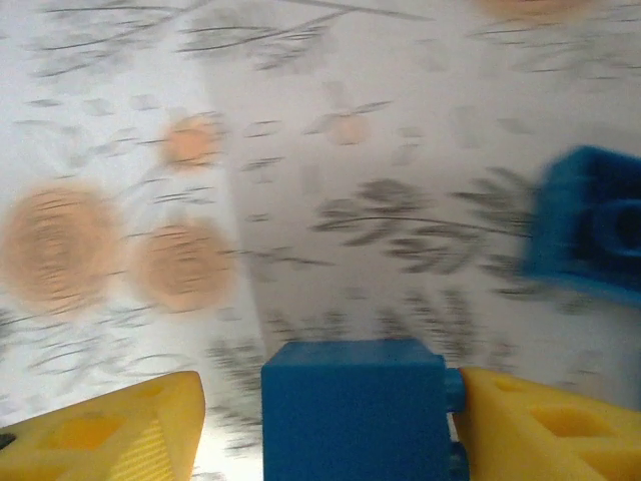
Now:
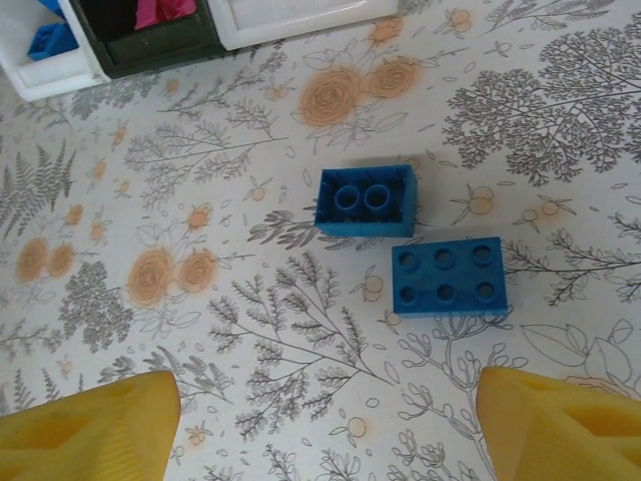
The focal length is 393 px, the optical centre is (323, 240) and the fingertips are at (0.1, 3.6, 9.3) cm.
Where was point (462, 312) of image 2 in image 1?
out of view
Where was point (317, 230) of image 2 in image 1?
[484, 252]
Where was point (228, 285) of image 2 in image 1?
[263, 316]
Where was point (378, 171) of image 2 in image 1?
out of view
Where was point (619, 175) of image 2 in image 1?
out of view
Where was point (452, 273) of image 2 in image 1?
out of view
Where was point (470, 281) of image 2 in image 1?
out of view
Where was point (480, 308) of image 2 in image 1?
out of view
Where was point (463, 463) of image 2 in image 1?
out of view
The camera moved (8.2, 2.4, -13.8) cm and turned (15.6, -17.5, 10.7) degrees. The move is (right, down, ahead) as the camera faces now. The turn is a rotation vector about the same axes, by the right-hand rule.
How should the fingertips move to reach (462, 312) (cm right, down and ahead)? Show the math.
In image 1: out of view, so can't triangulate
Estimated depth ~ 16.5 cm
Right of the camera = (x - centre x) * depth / focal length = (462 - 323) * 16.5 / 393 = 5.8 cm
Down from the camera = (y - centre y) * depth / focal length = (312 - 240) * 16.5 / 393 = 3.0 cm
From the fingertips = (right, down, depth) - fingertips = (5.8, 3.0, 16.5) - (0.1, 3.6, 9.3) = (5.7, -0.6, 7.2) cm
If I closed now, would that point be between the fingertips? no
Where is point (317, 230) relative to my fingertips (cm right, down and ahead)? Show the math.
In image 1: (484, 252)
Lens distortion: small
With the camera's turn undone = (484, 252) rotated by (-15.6, 17.5, -10.7) degrees = (672, 325)
Shift in x = 672 - 317 = 355 px
Pixels from centre = 672 - 323 = 349 px
Depth = (focal length * move right - pixels from centre * move ahead) / shift = (393 * 8.2 - 349 * (-13.8)) / 355 = (3222.6 - (-4816.2)) / 355 = 8038.8 / 355 = 22.6 cm
Right of the camera = (x - centre x) * depth / focal length = (317 - 323) * 22.6 / 393 = -0.3 cm
Down from the camera = (y - centre y) * depth / focal length = (230 - 240) * 22.6 / 393 = -0.6 cm
From the fingertips = (right, down, depth) - fingertips = (-0.3, -0.6, 22.6) - (0.1, 3.6, 9.3) = (-0.4, -4.2, 13.3) cm
If I closed now, would that point be between the fingertips? no
